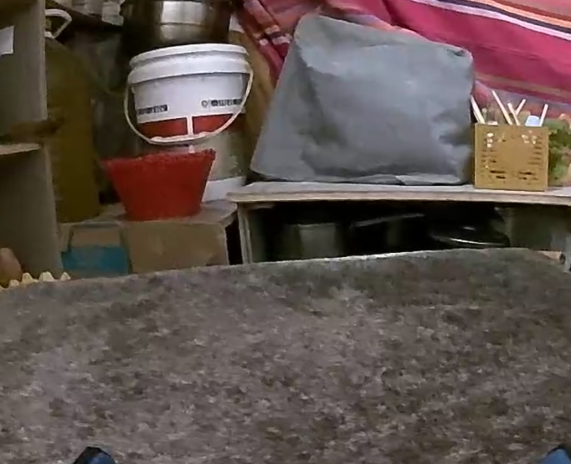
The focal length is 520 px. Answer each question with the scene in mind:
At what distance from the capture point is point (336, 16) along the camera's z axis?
4.101 feet

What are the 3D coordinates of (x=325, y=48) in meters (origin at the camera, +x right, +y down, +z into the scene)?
(0.080, -0.402, 1.076)

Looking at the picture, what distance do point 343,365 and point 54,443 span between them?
0.22 m

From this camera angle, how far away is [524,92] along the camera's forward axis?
1.25 m

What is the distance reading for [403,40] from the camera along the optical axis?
1027 mm

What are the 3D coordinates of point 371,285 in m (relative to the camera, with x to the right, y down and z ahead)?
(0.094, 0.057, 0.560)

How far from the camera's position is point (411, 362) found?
37.4 centimetres

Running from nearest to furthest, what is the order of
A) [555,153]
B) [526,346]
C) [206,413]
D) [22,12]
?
[206,413], [526,346], [22,12], [555,153]

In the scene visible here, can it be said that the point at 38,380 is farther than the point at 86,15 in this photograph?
No

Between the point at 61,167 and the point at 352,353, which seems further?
the point at 61,167

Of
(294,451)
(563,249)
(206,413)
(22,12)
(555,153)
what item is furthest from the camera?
(555,153)

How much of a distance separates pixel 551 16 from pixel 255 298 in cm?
119.5

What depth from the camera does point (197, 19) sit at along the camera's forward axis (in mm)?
1166

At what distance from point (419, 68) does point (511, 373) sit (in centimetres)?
80.8

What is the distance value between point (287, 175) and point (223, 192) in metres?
0.15

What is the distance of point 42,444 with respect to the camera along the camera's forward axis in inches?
11.38

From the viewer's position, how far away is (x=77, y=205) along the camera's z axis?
1061 mm

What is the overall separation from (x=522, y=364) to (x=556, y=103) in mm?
1138

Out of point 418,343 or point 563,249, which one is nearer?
point 418,343

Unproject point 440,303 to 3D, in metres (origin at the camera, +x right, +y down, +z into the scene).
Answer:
(0.154, 0.069, 0.494)

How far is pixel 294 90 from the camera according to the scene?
114.0 cm

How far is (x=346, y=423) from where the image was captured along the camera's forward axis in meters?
0.30

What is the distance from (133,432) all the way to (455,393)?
21.4 cm
